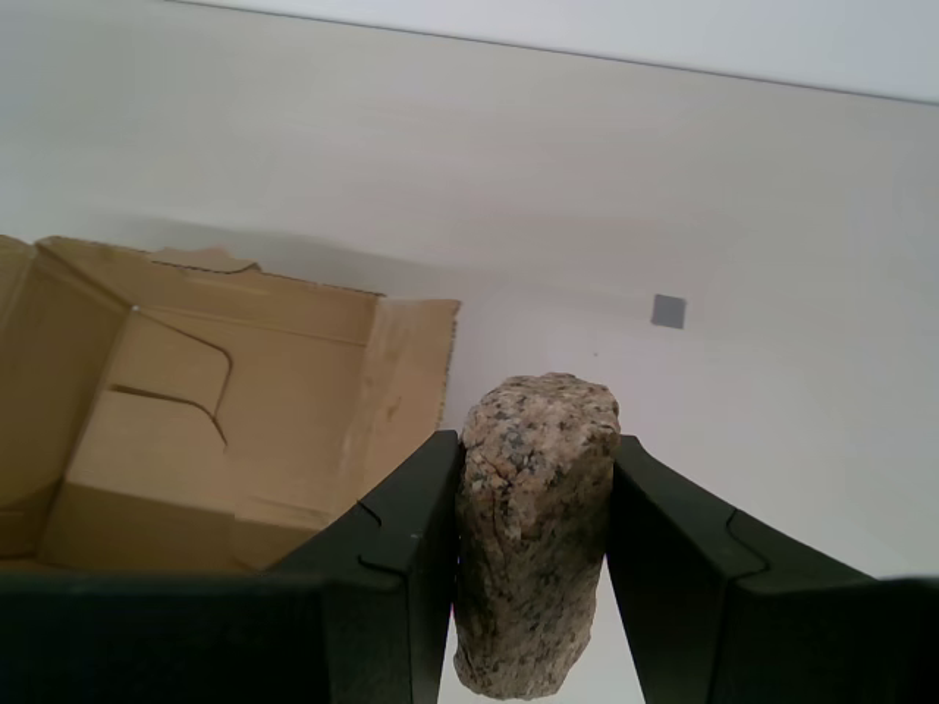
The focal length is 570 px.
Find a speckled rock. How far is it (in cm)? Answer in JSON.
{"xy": [543, 433], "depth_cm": 8.7}
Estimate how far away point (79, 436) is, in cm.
41.1
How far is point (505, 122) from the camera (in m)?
0.50
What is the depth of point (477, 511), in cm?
8.6
